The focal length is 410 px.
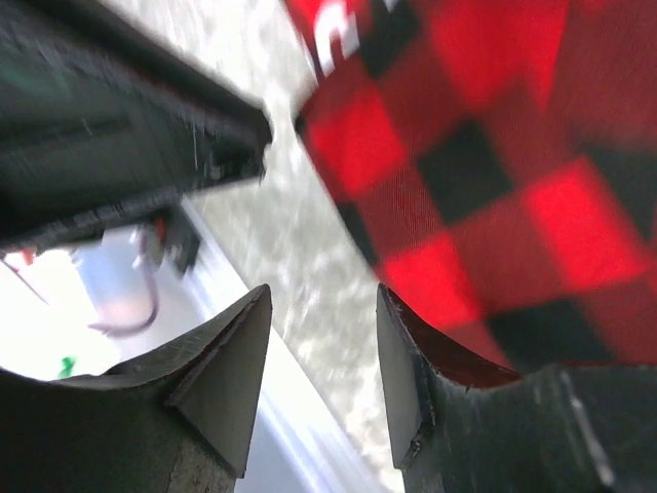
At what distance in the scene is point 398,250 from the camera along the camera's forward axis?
0.200 m

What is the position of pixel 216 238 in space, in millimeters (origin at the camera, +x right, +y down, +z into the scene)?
(-119, -6, 398)

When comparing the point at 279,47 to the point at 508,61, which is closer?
the point at 508,61

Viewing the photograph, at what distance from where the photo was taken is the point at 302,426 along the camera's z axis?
355mm

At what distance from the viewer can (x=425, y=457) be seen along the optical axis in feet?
0.219

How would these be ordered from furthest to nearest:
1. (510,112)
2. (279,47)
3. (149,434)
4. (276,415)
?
1. (276,415)
2. (279,47)
3. (510,112)
4. (149,434)

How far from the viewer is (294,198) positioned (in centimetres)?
29.6

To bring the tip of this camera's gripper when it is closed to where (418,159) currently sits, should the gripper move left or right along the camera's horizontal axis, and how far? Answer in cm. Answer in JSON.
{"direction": "right", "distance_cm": 4.2}

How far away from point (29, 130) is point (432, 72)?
14.1 centimetres

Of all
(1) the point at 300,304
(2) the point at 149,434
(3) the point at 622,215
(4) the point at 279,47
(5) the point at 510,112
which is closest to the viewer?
(2) the point at 149,434

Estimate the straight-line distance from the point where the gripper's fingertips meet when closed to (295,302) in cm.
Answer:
17.9

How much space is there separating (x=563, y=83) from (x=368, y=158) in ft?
0.307

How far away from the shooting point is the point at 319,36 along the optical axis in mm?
226

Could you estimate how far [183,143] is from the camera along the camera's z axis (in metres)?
0.106

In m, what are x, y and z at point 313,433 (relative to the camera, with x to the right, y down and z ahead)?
(-0.020, 0.163, 0.345)

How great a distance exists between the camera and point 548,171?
0.139m

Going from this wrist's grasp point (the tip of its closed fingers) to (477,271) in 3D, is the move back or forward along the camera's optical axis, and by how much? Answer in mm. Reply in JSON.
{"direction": "forward", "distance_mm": 21}

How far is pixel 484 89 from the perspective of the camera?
0.497ft

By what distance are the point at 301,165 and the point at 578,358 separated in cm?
20.2

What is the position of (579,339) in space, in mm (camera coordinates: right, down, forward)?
(86, 34, 142)

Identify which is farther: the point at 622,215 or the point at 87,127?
the point at 622,215

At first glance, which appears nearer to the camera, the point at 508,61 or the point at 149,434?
the point at 149,434

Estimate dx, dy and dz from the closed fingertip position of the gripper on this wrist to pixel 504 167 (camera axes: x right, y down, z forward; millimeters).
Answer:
(69, -47, 3)

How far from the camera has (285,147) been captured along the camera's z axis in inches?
11.38

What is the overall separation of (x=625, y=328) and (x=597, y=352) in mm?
14

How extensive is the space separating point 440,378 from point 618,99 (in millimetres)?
108

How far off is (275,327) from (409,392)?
0.286 meters
